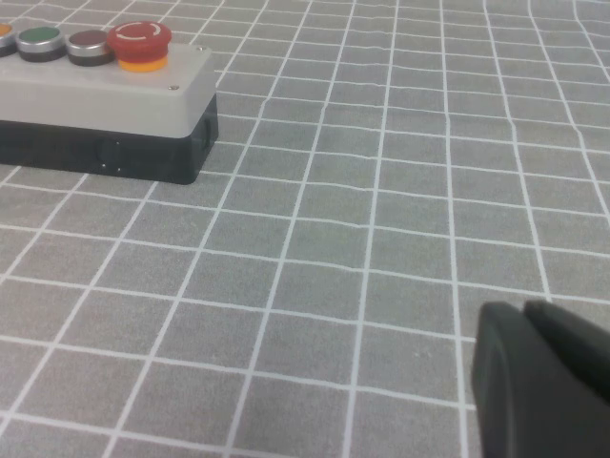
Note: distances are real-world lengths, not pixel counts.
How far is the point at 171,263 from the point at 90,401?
91mm

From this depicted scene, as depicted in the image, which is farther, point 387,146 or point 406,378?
point 387,146

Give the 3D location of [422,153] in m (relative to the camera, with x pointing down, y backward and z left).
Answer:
(-0.059, -0.416, -0.090)

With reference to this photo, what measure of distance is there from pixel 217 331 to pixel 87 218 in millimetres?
126

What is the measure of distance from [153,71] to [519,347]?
322mm

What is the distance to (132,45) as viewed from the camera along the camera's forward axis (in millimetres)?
346

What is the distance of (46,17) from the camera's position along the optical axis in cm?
61.3

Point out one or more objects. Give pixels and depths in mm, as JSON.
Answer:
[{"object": "box", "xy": [106, 106], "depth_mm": 354}]

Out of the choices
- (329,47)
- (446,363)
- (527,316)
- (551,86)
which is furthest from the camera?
(329,47)

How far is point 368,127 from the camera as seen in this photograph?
1.454 feet

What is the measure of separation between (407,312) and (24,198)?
0.250 m

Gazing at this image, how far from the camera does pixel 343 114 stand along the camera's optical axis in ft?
1.505

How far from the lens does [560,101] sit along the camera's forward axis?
1.576ft

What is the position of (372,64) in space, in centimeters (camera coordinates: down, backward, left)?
(-15.7, -53.1, -6.9)

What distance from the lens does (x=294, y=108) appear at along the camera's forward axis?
0.467 m

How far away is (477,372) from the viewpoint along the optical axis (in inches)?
4.56

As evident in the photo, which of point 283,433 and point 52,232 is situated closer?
point 283,433

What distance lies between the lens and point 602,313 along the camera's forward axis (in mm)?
298
